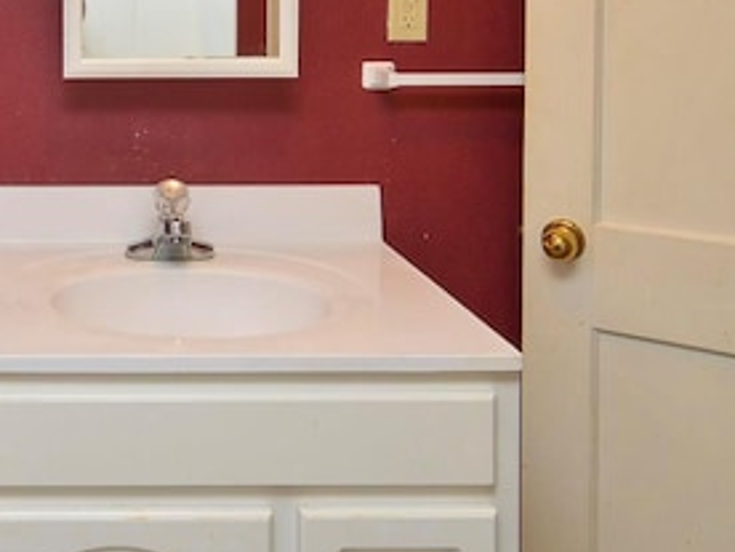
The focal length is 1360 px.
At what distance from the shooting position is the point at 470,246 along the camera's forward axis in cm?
220

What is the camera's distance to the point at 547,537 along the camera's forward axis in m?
2.03

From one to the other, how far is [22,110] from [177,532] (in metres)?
0.91

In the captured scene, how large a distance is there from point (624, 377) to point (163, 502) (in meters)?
0.81

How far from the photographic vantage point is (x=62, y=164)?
2073 mm

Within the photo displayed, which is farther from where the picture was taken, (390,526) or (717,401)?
(717,401)

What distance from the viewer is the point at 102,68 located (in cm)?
202

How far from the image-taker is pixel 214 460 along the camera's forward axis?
4.56 feet

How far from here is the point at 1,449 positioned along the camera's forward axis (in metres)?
1.35

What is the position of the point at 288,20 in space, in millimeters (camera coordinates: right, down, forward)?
(-120, -387, 2079)

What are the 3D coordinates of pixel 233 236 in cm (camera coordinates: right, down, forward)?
(-21, -6, 210)

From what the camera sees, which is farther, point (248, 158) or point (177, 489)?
point (248, 158)

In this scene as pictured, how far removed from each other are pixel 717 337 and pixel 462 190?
495mm

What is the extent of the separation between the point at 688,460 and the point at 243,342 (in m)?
0.77

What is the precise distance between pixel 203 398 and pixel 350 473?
17 cm

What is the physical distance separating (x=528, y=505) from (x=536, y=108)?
581mm

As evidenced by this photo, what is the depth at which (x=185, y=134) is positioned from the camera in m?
2.11

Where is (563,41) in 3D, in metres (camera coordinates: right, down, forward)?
(0.27, -0.33, 1.98)

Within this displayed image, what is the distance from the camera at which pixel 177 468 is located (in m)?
1.38

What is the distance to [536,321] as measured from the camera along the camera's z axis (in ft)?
6.68

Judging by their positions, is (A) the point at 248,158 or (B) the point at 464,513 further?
(A) the point at 248,158
